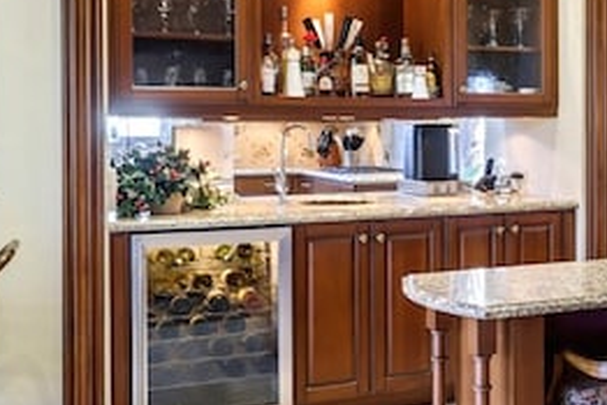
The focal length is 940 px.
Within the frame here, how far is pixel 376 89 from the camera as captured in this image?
15.1 ft

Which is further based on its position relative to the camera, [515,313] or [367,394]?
[367,394]

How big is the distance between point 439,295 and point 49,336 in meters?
1.72

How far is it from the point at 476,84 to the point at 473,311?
7.54 feet

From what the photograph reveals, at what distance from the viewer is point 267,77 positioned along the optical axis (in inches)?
174

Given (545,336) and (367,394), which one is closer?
(545,336)

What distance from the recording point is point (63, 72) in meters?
3.77

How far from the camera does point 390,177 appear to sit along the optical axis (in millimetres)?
5759

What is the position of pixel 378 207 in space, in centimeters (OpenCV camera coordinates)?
(35, 2, 438)

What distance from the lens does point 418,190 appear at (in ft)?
16.1

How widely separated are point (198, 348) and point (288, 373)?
0.40m

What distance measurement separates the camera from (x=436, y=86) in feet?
15.3

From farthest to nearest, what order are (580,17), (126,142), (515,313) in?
(126,142), (580,17), (515,313)

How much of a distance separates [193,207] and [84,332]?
2.48 ft

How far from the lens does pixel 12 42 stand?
3.74 m

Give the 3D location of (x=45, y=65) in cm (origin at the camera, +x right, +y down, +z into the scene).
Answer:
(-96, -52, 377)

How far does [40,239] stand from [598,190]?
256 centimetres

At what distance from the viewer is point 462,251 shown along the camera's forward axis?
14.4ft

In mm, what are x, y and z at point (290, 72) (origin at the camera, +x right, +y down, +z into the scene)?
(-52, -609, 4446)

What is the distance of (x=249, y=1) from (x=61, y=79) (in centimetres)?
91

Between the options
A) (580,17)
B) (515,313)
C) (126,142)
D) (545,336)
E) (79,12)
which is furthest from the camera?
(126,142)

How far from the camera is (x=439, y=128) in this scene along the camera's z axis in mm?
4872

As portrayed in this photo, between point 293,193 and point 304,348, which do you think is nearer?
point 304,348
